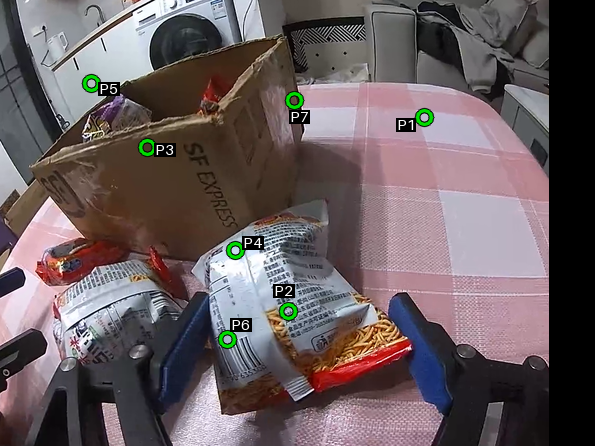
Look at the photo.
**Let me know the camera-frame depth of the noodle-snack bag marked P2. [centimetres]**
Roughly 10.9 cm.

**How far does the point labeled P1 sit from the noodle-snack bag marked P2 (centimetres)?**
Roughly 32.8 cm.

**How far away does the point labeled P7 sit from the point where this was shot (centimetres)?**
Roughly 24.8 cm.

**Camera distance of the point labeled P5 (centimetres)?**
Roughly 188.8 cm.

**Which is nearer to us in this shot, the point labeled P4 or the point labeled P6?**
The point labeled P6.

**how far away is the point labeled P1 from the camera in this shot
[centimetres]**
Roughly 30.5 cm.

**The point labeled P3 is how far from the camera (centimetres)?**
Roughly 12.9 cm.

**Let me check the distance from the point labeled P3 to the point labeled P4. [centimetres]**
Roughly 7.2 cm.

